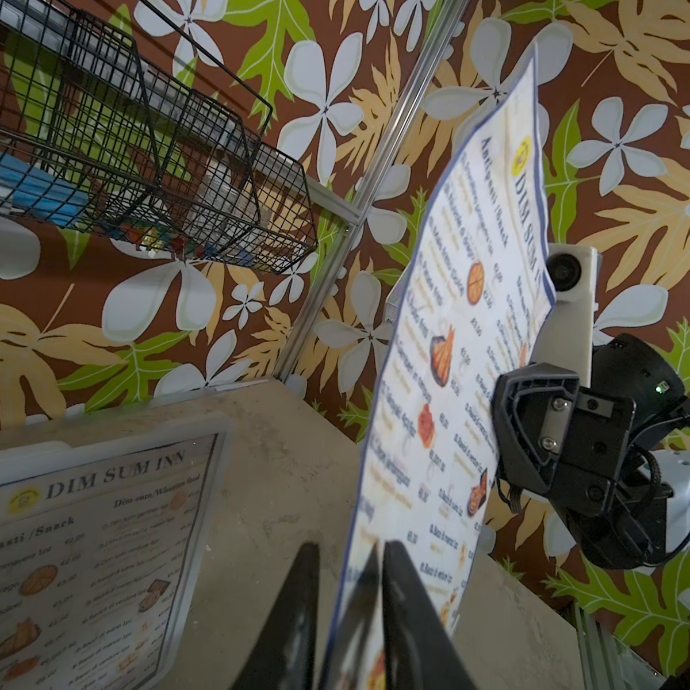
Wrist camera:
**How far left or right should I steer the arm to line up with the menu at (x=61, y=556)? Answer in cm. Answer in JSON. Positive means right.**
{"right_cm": -15.7}

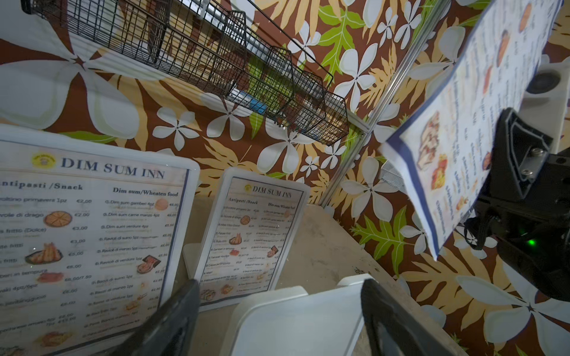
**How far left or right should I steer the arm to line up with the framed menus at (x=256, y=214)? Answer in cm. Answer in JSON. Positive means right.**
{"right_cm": -4.3}

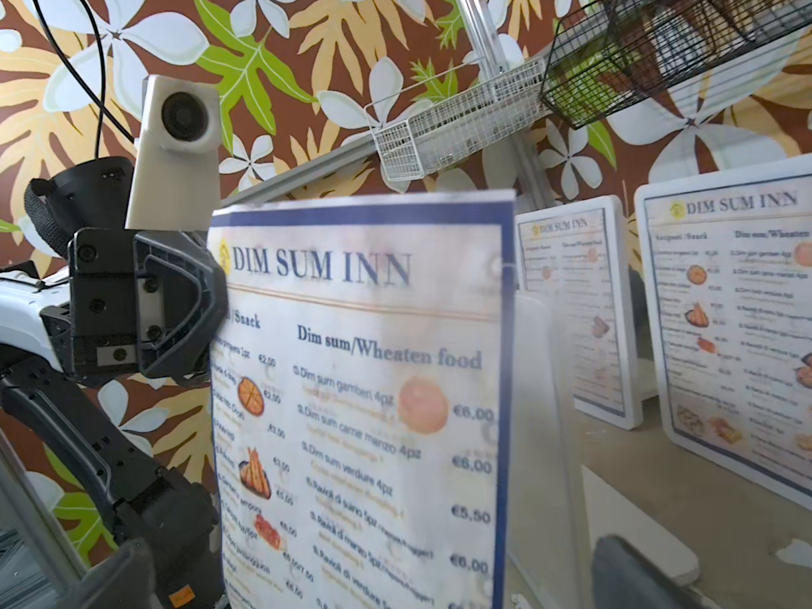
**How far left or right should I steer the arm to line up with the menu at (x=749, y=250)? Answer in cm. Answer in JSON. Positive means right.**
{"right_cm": 25.5}

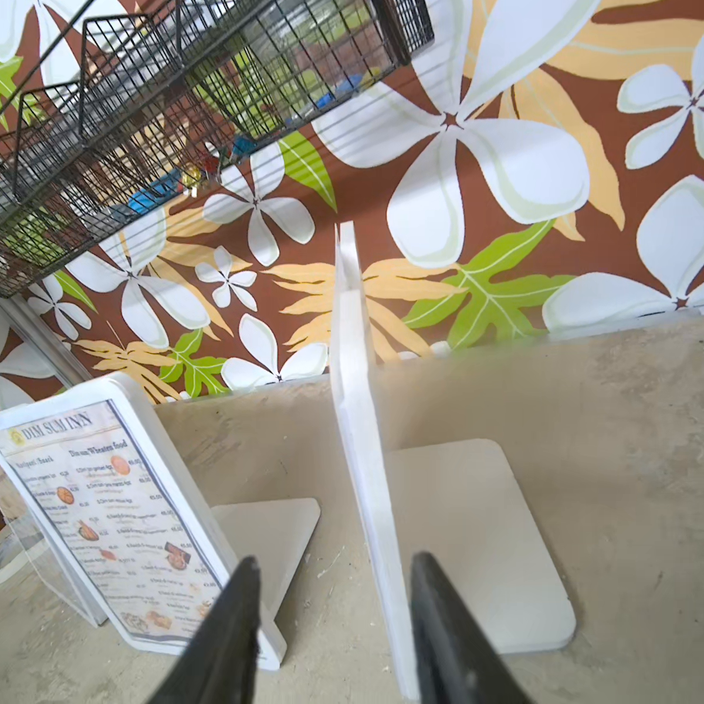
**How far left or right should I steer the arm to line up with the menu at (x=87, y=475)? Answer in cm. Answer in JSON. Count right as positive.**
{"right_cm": -16.3}

